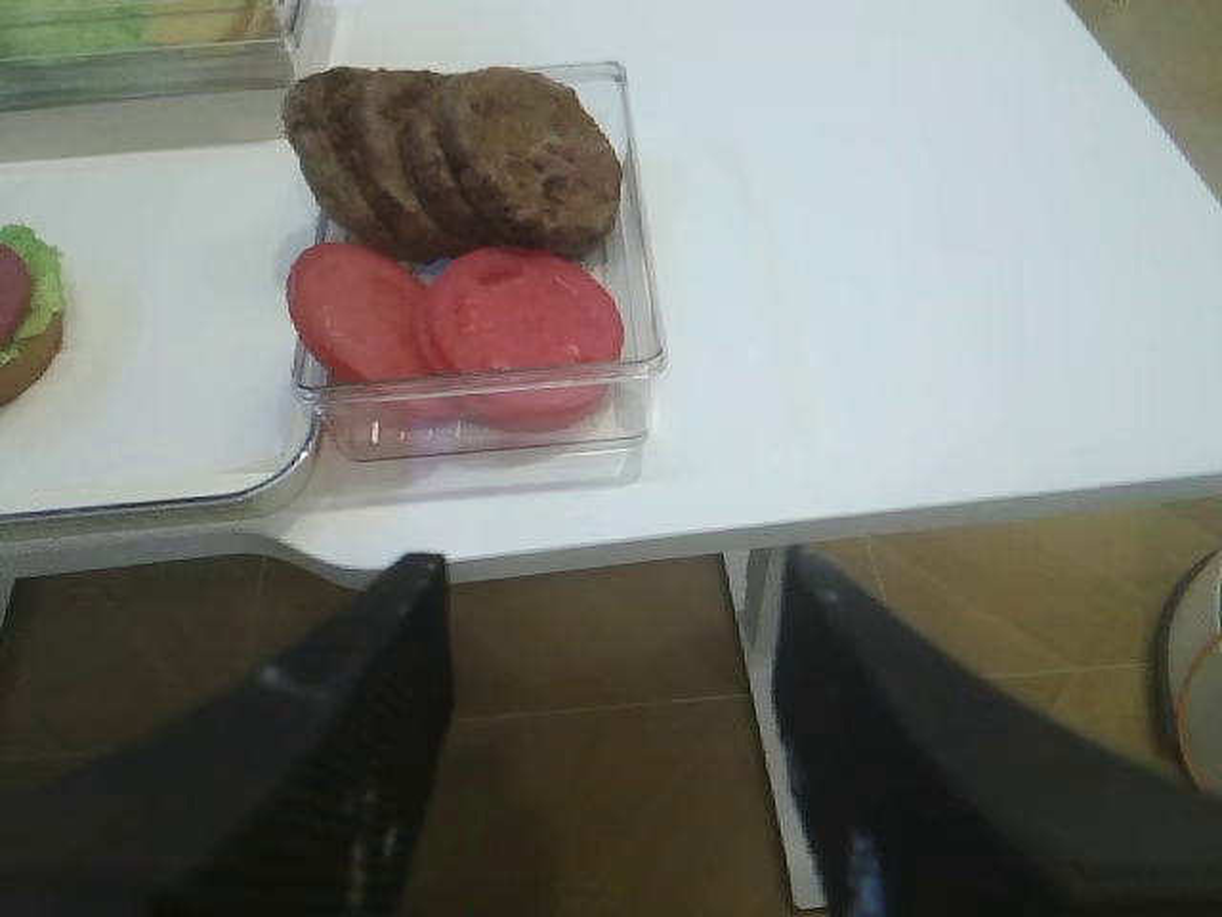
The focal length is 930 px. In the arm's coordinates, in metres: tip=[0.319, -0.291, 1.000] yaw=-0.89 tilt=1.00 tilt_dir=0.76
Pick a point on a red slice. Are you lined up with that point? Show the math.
Red slice: pixel (14, 276)
Spot straight below the gripper: (682, 883)
Gap right in the image ≈ -0.268 m
Gap up in the image ≈ 0.227 m
Image right, in the arm's axes = (cos(yaw), sin(yaw)) = (cos(-0.89), sin(-0.89)) = (0.629, -0.777)
Image up, in the arm's axes = (-sin(yaw), cos(yaw)) = (0.777, 0.629)
Move = gap right · image right + gap up · image up = -0.268 · (0.629, -0.777) + 0.227 · (0.777, 0.629) = (0.008, 0.351) m
New position = tip + move = (0.319, -0.291) + (0.008, 0.351) = (0.327, 0.060) m
Distance to move = √(0.008² + 0.351²) = 0.351 m
Lined up (within 0.02 m)? 0.351 ≥ 0.02, so no
